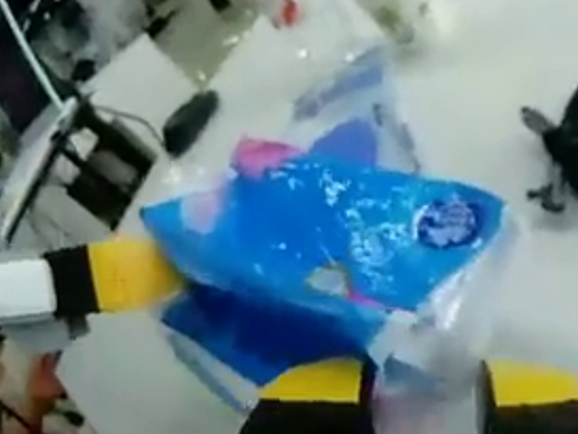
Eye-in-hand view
From the viewpoint of this photo, the point at (x=195, y=295) is 0.18 metres away.
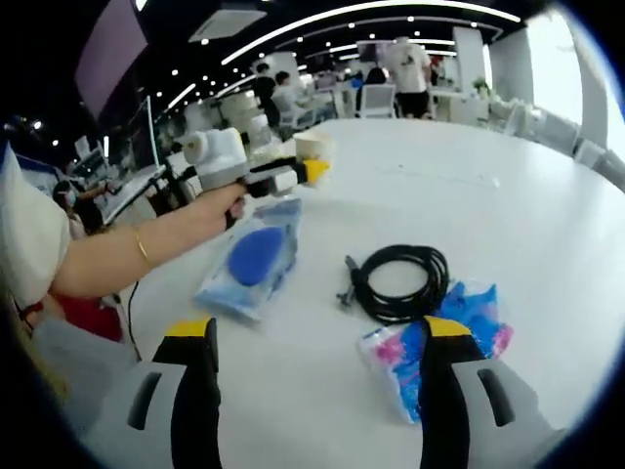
From the viewpoint of this photo, the point at (x=382, y=92) is 1.87 metres away.
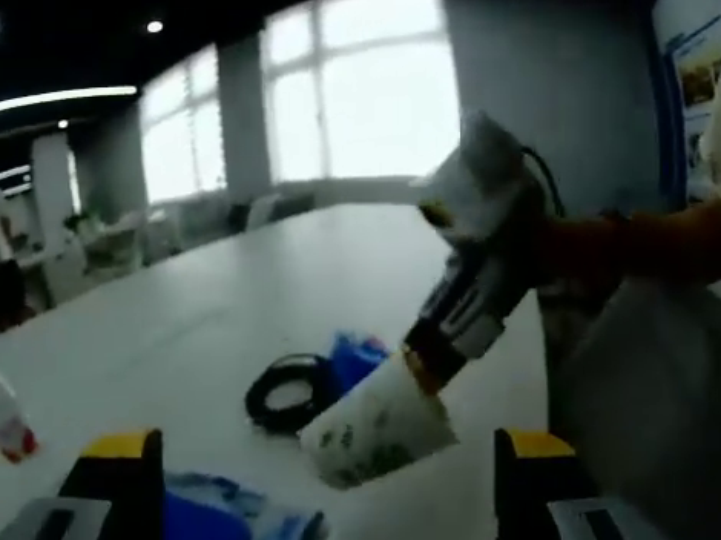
From the viewpoint of this photo, the point at (x=244, y=155) is 2.93 metres away.
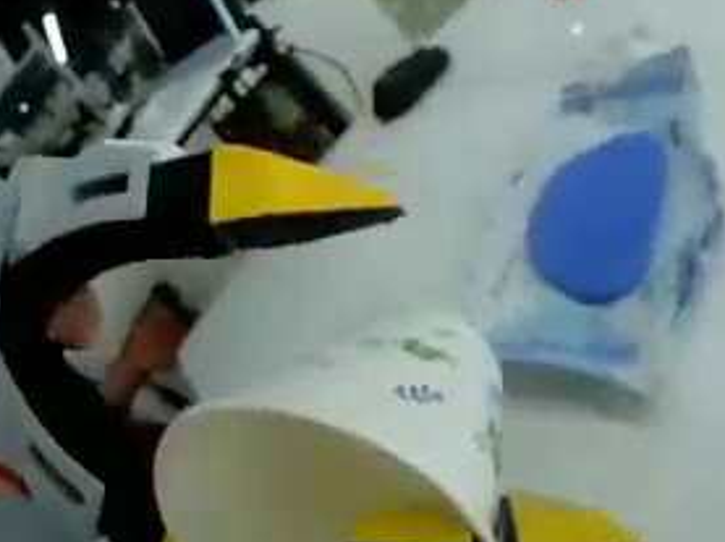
From the viewpoint of this photo, the point at (x=454, y=420) is 0.10 metres away.
